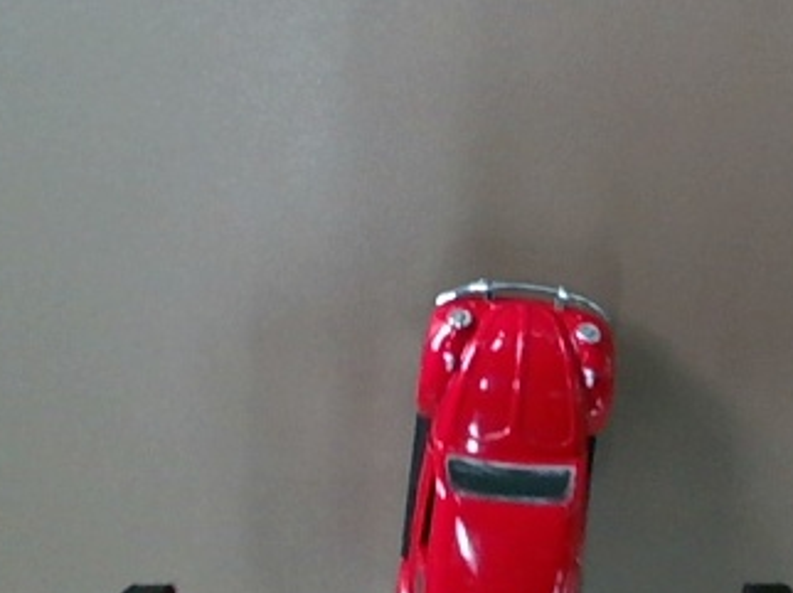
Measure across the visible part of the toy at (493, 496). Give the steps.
Actual size ≈ 3.8 cm
Endpoints: (409, 487), (585, 506)
Size in pixels = √((585 - 409)² + (506 - 487)²) = 177 px
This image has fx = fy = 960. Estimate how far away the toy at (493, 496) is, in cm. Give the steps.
Distance = focal length × actual size / size in pixels = 960 × 3.8 / 177 = 20.6 cm
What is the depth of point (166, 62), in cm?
21.8
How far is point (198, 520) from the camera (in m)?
0.232
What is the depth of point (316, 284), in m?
0.227
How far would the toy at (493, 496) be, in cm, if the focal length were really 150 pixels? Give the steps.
Distance = focal length × actual size / size in pixels = 150 × 3.8 / 177 = 3.2 cm
